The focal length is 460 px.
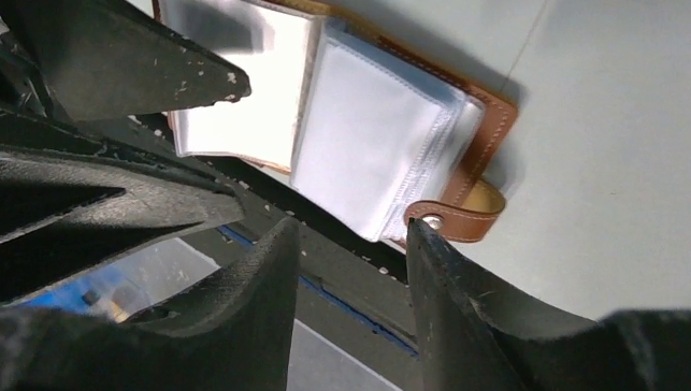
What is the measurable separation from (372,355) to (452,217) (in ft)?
0.618

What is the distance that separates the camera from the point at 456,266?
0.100m

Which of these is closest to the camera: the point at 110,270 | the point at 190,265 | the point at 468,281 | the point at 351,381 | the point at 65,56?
the point at 468,281

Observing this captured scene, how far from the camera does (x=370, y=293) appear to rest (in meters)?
0.290

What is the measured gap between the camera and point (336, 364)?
0.383 m

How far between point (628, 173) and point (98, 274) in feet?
2.207

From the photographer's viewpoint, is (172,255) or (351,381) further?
(172,255)

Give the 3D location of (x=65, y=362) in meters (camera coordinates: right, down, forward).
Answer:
(-0.020, 0.012, 0.034)

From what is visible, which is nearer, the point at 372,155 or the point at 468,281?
the point at 468,281

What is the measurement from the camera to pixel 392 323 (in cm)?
29.6

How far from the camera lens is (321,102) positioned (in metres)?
0.191

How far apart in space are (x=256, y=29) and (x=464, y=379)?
0.547 ft

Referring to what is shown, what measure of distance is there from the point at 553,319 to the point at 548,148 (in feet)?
0.366

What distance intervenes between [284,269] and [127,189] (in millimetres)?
57

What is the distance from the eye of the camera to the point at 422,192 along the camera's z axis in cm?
19.5

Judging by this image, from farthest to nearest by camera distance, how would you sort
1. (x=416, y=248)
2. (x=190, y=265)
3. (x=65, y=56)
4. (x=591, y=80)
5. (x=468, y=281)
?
1. (x=190, y=265)
2. (x=65, y=56)
3. (x=591, y=80)
4. (x=416, y=248)
5. (x=468, y=281)

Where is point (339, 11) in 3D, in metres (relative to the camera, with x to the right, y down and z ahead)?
(-0.002, -0.071, 0.174)

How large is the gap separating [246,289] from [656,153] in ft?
0.436

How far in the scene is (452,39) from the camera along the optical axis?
0.515ft

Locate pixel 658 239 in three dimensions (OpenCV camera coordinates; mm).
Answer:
(111, 15, 161)

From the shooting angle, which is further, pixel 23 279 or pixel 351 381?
pixel 351 381

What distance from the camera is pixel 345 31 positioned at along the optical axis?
0.567 feet

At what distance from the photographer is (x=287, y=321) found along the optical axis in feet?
0.375
